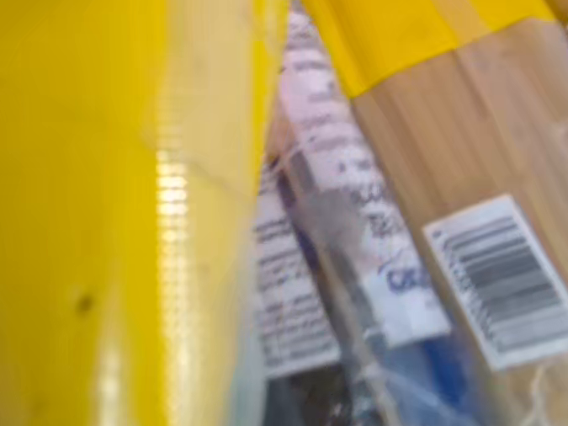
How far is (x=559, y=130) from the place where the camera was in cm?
20.1

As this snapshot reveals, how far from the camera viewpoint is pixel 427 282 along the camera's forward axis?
0.190 meters

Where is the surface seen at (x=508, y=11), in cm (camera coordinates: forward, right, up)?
(21.4, 7.0, 6.4)

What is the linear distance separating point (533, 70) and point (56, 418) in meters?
0.192

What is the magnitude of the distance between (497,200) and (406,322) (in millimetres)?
46

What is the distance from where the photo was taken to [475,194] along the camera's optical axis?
19.9cm

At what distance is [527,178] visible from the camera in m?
0.198

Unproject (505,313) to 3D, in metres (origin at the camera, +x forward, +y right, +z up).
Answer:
(0.191, 0.055, -0.023)

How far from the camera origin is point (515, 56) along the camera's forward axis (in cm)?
20.8

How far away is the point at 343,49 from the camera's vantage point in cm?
21.8

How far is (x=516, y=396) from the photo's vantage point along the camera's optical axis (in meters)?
0.188

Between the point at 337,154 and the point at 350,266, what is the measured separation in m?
0.032

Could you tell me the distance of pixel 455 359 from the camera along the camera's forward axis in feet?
0.603

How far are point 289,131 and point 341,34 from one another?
0.169 ft

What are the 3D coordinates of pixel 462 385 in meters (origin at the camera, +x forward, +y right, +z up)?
(0.182, 0.041, -0.039)

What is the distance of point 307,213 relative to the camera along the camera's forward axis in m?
0.183
